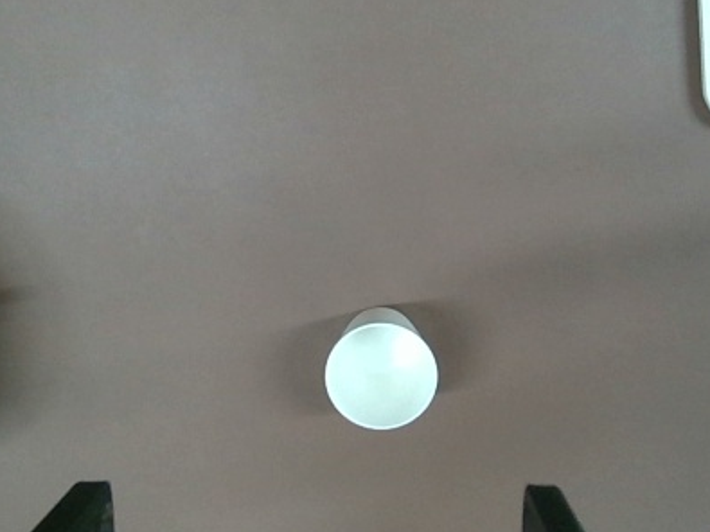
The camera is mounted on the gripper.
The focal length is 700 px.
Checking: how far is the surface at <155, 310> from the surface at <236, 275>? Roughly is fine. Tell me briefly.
Best guess: 7cm.
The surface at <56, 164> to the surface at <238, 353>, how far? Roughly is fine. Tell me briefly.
It's about 20cm.
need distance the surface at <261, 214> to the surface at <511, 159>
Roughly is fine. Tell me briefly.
Straight line: 20cm.
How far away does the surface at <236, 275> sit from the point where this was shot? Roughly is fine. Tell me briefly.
It's 55cm away.
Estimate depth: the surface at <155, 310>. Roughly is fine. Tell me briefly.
Its depth is about 56cm.
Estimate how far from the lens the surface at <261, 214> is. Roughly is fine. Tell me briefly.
Roughly 54cm.
